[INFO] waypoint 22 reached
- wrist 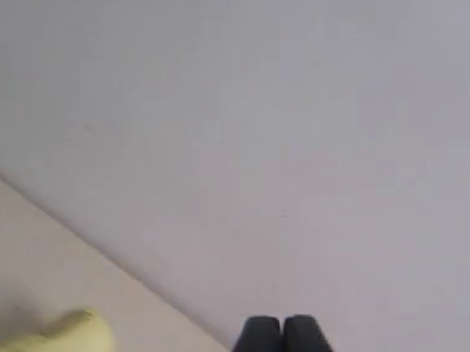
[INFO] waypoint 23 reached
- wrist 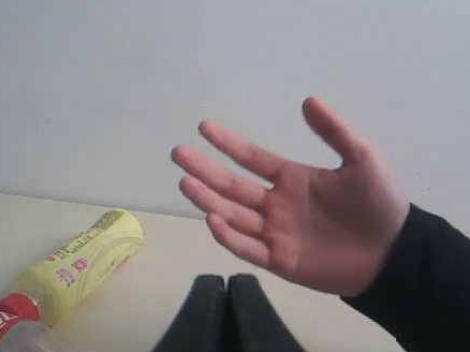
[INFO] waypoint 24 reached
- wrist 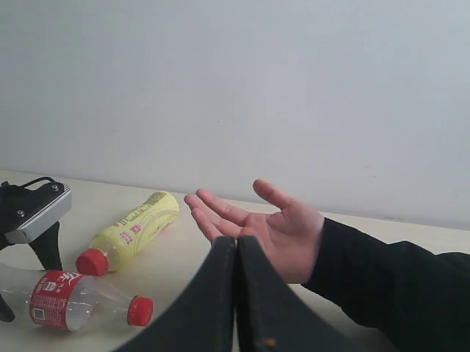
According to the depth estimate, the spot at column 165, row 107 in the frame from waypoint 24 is 72.3 cm from the camera.
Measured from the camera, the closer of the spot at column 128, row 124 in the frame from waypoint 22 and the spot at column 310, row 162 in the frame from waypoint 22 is the spot at column 310, row 162 in the frame from waypoint 22.
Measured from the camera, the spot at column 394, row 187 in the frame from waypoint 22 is 49.5 cm away.
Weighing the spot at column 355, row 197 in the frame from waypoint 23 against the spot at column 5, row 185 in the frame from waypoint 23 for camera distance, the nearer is the spot at column 355, row 197 in the frame from waypoint 23.
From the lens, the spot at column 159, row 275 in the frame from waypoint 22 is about 66.2 cm away.
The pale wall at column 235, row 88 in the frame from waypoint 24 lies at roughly 67.8 cm from the camera.
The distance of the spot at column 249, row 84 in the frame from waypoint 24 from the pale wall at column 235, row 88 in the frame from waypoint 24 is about 2.8 cm.
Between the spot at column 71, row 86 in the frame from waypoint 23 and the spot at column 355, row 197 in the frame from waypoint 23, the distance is 52.8 cm.
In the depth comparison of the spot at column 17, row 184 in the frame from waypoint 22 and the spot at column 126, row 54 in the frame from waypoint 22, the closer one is the spot at column 126, row 54 in the frame from waypoint 22.
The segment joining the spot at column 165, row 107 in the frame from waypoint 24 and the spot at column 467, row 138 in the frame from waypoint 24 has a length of 55.1 cm.
